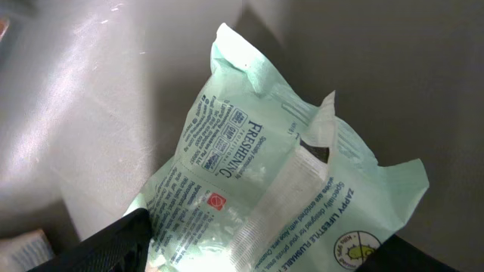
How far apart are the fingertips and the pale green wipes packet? 2.7 centimeters
